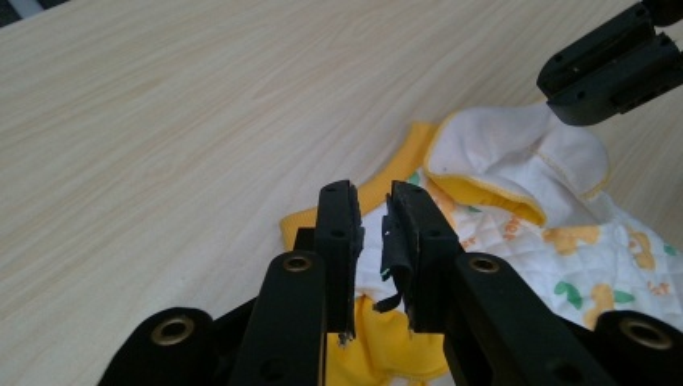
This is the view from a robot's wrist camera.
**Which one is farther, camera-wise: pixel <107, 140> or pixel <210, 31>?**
pixel <210, 31>

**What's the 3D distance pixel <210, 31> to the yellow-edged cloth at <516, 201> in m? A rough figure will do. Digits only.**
0.25

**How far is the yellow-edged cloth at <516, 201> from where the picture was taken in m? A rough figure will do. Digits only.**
0.18

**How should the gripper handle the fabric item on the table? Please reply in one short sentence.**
It should pinch a fold of the fabric gently and lift it slowly, so that the material does not snag or stretch.

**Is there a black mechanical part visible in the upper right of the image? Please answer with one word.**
Yes

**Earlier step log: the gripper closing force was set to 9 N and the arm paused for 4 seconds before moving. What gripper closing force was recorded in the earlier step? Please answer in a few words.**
9 N

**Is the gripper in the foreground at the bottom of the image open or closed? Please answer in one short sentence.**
The gripper is slightly open, with a narrow gap between its two fingers.

